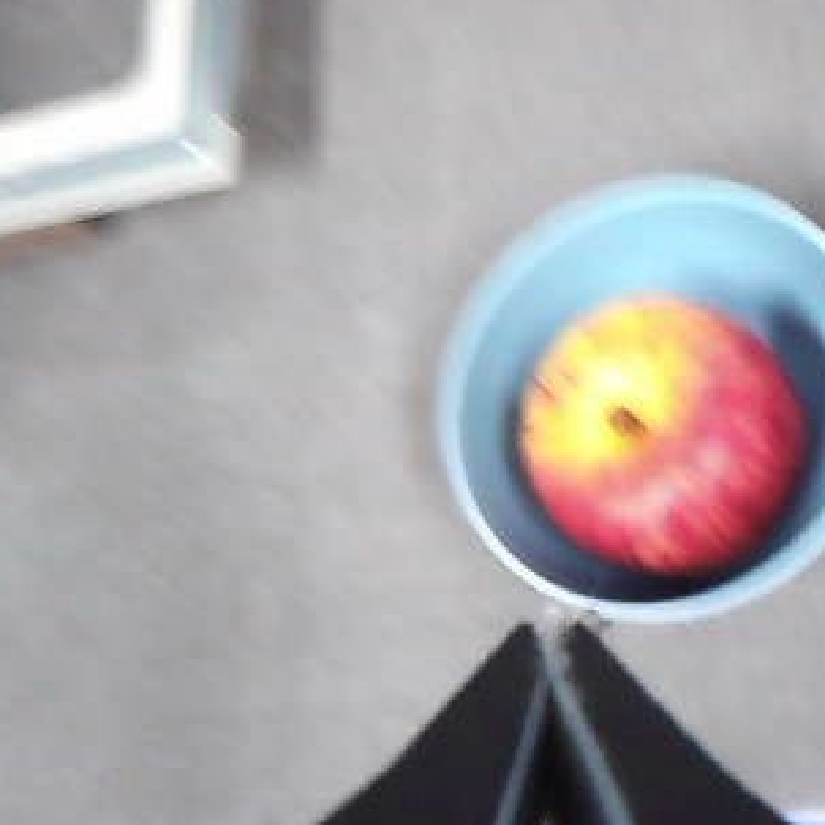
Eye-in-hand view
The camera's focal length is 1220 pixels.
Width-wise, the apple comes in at 75 mm.
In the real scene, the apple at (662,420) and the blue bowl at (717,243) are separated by 68 mm, point to point.
